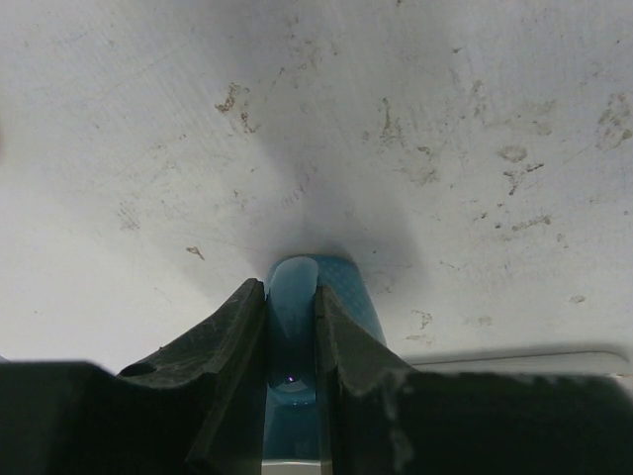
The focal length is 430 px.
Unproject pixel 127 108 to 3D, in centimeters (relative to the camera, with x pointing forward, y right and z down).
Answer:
(17.0, -7.6, -5.2)

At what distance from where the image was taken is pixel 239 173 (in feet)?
0.613

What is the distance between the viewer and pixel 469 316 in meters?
0.238

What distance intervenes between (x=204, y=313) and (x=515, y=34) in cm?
22.6

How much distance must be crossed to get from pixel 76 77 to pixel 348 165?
11.2 cm

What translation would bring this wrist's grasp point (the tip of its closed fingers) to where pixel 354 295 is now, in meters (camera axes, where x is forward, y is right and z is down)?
(0.053, 0.027, 0.009)

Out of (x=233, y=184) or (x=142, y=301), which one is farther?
(x=142, y=301)

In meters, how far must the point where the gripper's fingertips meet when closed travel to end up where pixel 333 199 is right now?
0.057

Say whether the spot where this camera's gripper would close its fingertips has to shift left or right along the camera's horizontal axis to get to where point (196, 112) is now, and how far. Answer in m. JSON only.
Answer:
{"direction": "left", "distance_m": 0.038}

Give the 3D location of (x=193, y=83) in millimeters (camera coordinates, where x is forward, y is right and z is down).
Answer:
(159, -46, -57)

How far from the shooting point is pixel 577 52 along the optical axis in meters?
0.133

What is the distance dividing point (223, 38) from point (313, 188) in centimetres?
7.0

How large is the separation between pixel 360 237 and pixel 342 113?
66 mm

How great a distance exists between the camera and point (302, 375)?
12.7cm

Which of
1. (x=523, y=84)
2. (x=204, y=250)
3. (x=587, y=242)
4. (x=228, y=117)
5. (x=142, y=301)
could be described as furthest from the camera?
(x=142, y=301)

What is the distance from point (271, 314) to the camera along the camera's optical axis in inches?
5.09

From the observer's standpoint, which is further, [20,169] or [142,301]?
[142,301]

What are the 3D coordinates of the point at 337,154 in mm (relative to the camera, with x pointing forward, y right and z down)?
(173, 8, -33)

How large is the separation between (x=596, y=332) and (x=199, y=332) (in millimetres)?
226

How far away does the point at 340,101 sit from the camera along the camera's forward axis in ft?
0.512

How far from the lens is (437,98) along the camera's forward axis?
150 millimetres

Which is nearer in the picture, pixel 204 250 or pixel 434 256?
pixel 434 256

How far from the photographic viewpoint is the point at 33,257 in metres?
0.257

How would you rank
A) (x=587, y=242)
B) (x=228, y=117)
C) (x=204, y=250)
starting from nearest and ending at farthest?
(x=228, y=117) < (x=587, y=242) < (x=204, y=250)

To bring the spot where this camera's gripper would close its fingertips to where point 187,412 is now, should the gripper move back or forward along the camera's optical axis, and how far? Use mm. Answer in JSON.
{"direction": "back", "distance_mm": 102}

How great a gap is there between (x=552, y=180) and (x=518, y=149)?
0.068 feet

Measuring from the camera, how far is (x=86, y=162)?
195mm
